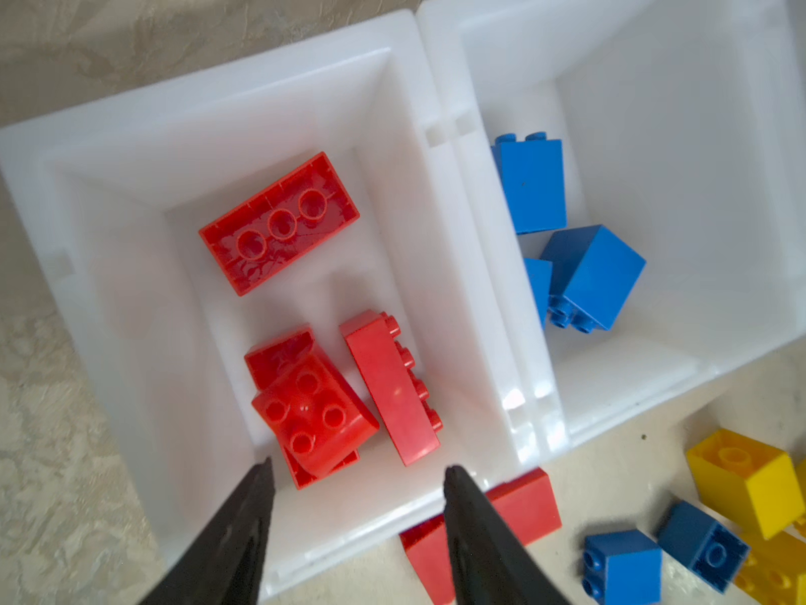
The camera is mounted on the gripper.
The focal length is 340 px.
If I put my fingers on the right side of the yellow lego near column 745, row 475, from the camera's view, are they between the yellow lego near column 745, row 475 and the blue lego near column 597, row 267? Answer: No.
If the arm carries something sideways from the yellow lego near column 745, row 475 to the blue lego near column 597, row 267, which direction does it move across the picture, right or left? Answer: Left.
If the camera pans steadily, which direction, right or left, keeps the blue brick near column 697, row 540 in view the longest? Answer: Right.
